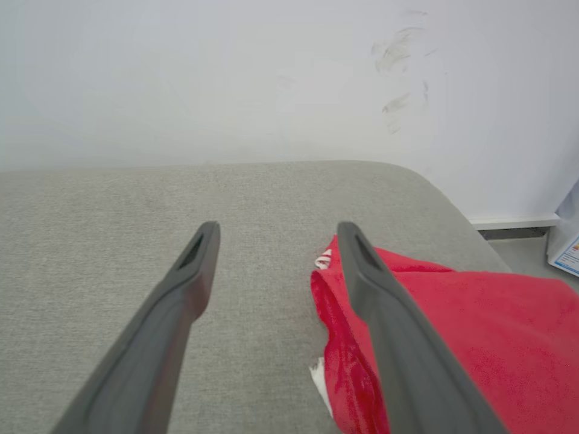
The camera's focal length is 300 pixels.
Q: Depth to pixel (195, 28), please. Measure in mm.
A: Looks like 432 mm.
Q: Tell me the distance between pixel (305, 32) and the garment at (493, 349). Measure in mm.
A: They're about 471 mm apart.
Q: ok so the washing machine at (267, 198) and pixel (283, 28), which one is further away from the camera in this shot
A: I'd need a view that shows the washing machine, and this one doesn't.
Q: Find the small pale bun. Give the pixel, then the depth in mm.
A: The camera can't see the small pale bun from here.
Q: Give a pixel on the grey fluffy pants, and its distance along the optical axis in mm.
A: No grey fluffy pants in view, so I can't say.
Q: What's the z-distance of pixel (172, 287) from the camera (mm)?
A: Pixel (172, 287) sits about 76 mm away.
